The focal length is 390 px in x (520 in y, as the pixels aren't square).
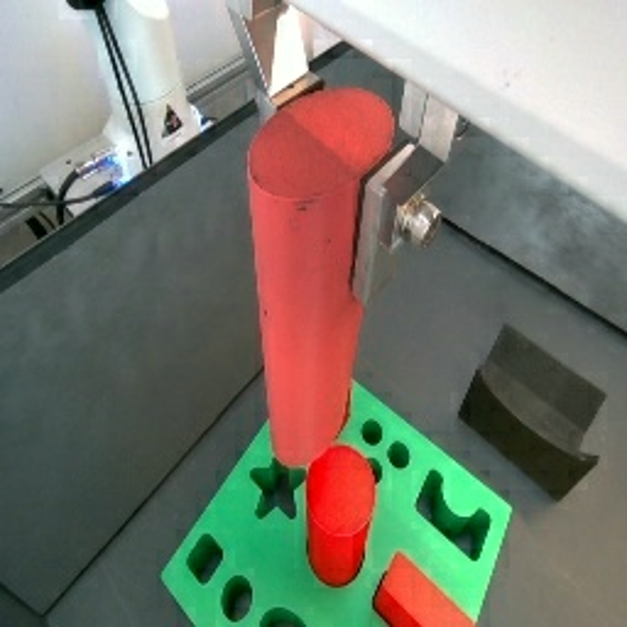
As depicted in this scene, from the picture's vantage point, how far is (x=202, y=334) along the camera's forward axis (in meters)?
0.449

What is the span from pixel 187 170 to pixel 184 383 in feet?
0.605

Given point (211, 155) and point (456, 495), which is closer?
point (456, 495)

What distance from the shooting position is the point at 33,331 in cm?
35.9

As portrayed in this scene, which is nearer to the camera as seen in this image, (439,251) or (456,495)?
(456,495)

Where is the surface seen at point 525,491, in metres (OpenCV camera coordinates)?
(0.237, 0.142, 0.411)

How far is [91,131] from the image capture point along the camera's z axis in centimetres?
85.0

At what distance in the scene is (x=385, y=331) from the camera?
0.521 metres

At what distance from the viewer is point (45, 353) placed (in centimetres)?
36.4

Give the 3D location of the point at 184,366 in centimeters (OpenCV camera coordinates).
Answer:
(-13.8, 4.3, 43.7)

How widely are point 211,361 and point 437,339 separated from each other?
0.963 feet

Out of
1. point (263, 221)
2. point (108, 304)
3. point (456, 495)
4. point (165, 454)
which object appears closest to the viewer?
point (263, 221)

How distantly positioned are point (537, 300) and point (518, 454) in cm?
20.9

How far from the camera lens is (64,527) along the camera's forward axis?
372 millimetres

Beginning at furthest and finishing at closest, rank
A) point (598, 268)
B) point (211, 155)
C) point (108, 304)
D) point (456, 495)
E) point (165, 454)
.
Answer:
point (598, 268) → point (211, 155) → point (165, 454) → point (108, 304) → point (456, 495)

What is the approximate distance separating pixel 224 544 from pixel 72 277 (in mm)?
244

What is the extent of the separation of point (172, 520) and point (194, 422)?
81mm

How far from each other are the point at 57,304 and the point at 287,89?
333mm

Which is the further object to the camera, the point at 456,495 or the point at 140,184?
the point at 140,184

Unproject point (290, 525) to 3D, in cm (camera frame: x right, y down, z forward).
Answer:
(-1.5, 14.5, 35.3)

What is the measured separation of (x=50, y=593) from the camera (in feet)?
1.197

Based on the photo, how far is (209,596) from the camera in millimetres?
326

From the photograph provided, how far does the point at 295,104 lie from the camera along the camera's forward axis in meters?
0.137
